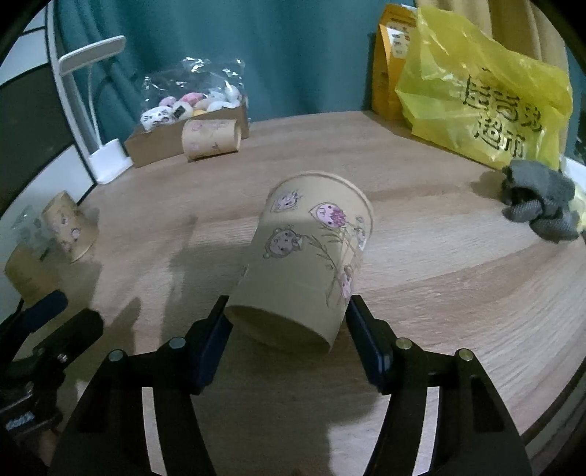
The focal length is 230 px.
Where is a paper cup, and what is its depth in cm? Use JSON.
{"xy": [289, 300], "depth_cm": 8.0}
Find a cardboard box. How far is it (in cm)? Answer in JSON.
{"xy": [145, 147], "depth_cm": 34.9}
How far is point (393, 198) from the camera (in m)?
0.21
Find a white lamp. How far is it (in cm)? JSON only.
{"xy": [108, 161], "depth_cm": 36.9}
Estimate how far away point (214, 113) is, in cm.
32.8
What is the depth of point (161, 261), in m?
0.19
